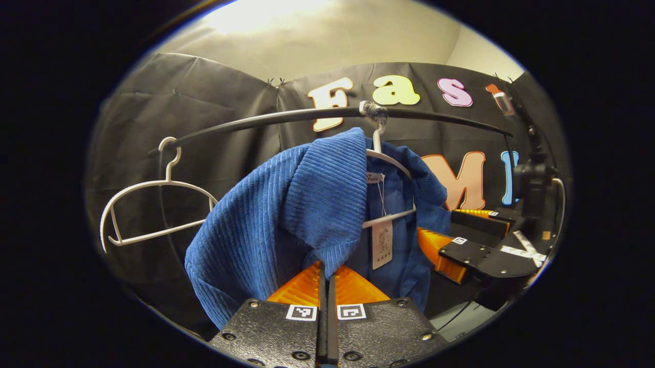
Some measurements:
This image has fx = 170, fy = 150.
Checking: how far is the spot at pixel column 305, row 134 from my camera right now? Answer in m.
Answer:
0.846 m
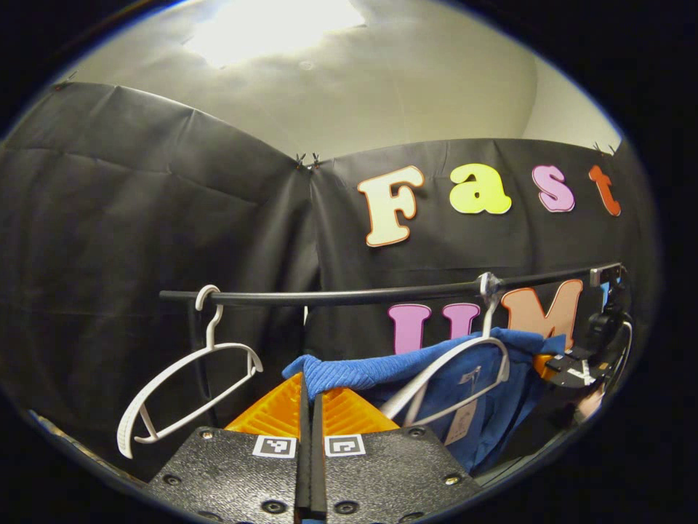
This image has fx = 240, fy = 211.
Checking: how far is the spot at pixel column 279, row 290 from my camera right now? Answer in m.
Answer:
0.761 m
